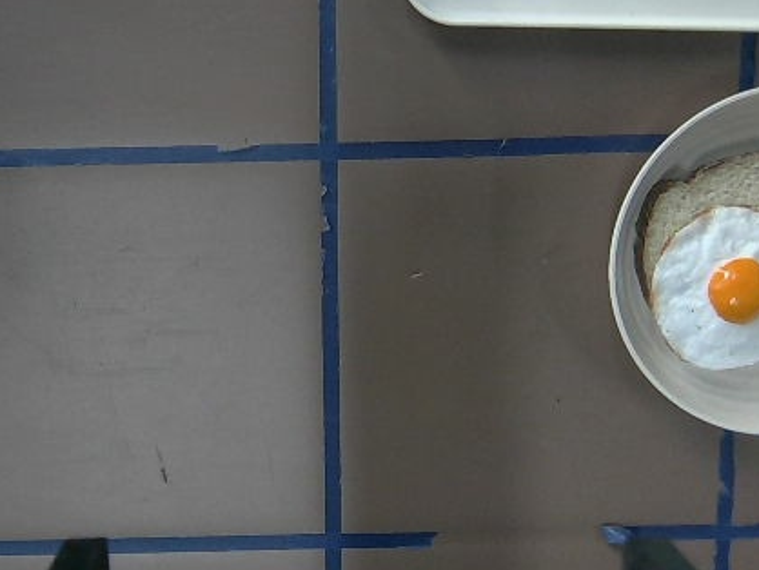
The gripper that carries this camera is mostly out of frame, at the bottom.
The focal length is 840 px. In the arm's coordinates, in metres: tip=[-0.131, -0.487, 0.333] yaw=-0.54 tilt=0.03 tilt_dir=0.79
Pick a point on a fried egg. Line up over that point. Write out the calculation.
Fried egg: at (734, 276)
Where the gripper would land: (316, 304)
Gap right in the picture ≈ 0.229 m
Gap up in the picture ≈ 0.016 m
Picture right, in the arm's axes = (cos(yaw), sin(yaw)) = (cos(-0.54), sin(-0.54)) = (0.858, -0.514)
Picture up, in the arm's axes = (-sin(yaw), cos(yaw)) = (0.514, 0.858)
Move = gap right × picture right + gap up × picture up = 0.229 × (0.858, -0.514) + 0.016 × (0.514, 0.858) = (0.205, -0.104) m
New position = tip + move = (-0.131, -0.487) + (0.205, -0.104) = (0.074, -0.591) m
Distance to move = √(0.205² + (-0.104)²) = 0.230 m
Lined up before moving (within 0.02 m)? 0.230 ≥ 0.02, so no
